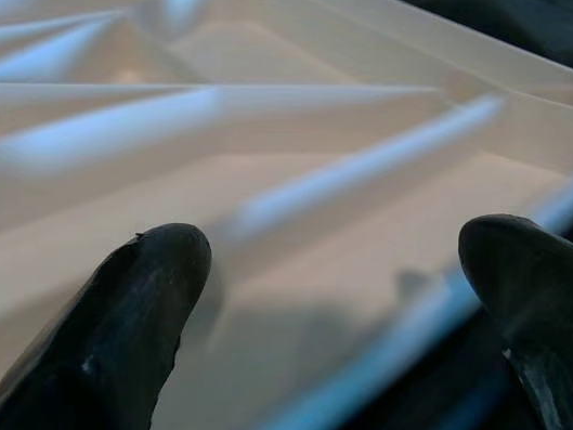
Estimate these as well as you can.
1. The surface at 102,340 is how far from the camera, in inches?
Roughly 2.5 in.
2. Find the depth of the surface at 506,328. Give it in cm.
I'd say 8.5 cm.
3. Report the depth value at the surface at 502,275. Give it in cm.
About 8.7 cm.
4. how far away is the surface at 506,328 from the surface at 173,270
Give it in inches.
Close to 2.6 in.
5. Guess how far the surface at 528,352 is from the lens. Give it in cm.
7.6 cm.
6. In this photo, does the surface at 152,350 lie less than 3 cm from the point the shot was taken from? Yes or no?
no
